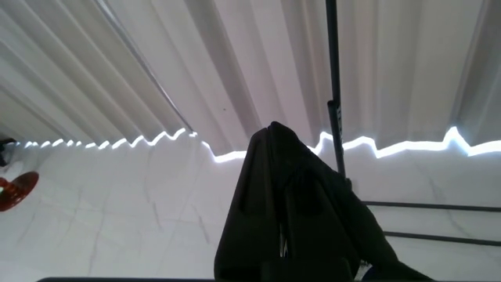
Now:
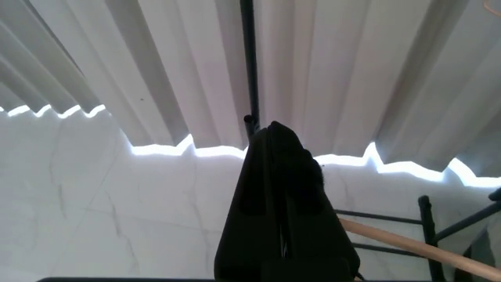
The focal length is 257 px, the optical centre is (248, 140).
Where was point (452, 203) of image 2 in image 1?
out of view
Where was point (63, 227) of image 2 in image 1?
[164, 234]
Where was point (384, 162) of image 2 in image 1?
[471, 144]
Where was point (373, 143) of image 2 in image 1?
[453, 126]
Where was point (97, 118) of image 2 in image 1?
[179, 140]
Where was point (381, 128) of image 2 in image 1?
[461, 110]
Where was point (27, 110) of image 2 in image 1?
[125, 141]
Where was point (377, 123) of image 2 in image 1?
[454, 101]
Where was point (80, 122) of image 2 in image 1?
[166, 145]
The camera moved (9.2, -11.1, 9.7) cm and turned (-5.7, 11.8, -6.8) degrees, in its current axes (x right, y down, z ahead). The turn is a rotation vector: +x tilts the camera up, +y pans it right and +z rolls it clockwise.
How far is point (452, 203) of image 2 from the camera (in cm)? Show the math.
Same point in image 1: out of view, so can't triangulate
Estimated depth ≈ 117.5 cm
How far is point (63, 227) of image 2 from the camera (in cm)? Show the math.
Same point in image 1: (164, 234)
Lens distortion: small
Corrected for the turn = (164, 234) rotated by (5.7, -11.8, 6.8) degrees = (94, 199)
Parallax in x = 94 - 63 = 31 px
Pixels from centre = 94 - 248 = -154 px
Depth = (focal length * move right - pixels from centre * move ahead) / parallax = (257 * 9.2 - (-154) * 9.7) / 31 = (2364.4 - (-1493.8)) / 31 = 3858.2 / 31 = 124.5 cm
